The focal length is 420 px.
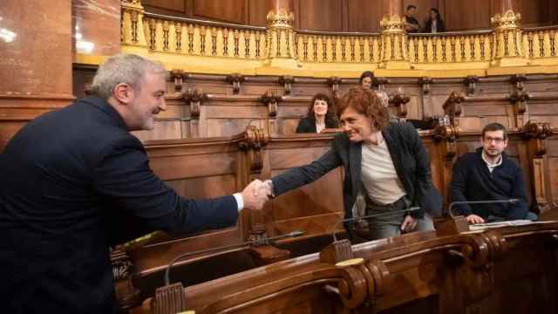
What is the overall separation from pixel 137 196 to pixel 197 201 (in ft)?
0.65

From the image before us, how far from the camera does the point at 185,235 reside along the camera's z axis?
1977 mm

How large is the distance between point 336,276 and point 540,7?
973cm

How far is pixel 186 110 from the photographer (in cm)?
392

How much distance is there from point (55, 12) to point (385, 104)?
1783 mm

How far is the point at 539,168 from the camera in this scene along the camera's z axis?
111 inches

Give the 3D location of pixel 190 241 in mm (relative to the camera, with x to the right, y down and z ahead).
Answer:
(-417, 396, 1994)

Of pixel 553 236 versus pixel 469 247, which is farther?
pixel 553 236

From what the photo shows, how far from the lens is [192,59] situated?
5945 millimetres

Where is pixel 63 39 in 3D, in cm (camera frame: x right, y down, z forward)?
(-113, -61, 222)

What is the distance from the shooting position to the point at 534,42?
694 cm

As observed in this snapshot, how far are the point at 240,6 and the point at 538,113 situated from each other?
5.61 metres

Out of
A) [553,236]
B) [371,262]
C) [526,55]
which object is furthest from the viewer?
[526,55]

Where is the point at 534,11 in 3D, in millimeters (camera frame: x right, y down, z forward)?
(5172, -2944, 8586)

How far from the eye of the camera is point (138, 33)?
5.38m

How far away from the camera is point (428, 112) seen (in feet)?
19.0

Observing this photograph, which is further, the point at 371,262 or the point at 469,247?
the point at 469,247

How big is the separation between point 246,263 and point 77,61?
7.04 ft

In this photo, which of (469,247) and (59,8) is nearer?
(469,247)

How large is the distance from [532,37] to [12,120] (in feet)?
24.8

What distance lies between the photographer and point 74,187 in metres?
0.98

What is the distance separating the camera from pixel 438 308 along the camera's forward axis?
4.19ft

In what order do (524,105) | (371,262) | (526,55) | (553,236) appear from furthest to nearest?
1. (526,55)
2. (524,105)
3. (553,236)
4. (371,262)
